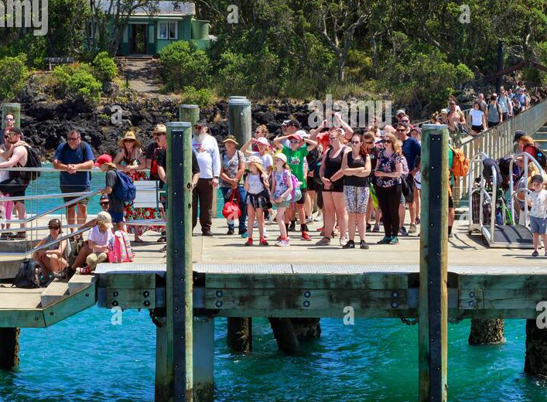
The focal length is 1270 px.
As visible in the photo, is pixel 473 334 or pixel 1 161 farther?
pixel 473 334

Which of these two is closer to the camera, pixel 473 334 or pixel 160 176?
pixel 160 176

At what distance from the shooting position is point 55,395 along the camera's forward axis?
20.6 meters

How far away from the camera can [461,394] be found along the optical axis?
20.3m

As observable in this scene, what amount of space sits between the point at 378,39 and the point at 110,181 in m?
57.9

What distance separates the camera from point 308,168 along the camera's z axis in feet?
59.2

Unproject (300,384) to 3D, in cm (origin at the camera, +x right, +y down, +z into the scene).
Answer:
(45, 301, 2100)

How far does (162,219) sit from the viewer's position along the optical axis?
1587 centimetres

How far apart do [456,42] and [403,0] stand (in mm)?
4209

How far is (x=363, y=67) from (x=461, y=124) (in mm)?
45831

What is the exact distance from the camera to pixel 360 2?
71.4 meters

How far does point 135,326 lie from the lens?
86.9 feet

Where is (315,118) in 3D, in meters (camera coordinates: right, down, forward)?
(1.74, -3.43, 52.83)

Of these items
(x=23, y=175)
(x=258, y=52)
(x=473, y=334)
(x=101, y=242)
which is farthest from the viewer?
(x=258, y=52)

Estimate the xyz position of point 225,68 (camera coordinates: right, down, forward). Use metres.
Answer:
(-2.67, -7.38, 70.74)

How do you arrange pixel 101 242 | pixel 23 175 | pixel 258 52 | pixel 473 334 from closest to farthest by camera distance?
pixel 101 242 < pixel 23 175 < pixel 473 334 < pixel 258 52

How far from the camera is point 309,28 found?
71.1 metres

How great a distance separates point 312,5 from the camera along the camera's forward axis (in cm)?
7069

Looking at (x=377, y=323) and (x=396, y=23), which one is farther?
(x=396, y=23)

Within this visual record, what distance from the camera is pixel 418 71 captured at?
68.4 metres

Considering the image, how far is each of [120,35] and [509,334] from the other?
5443 centimetres

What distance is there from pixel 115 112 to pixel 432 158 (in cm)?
5581

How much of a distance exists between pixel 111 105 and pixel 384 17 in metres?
15.9
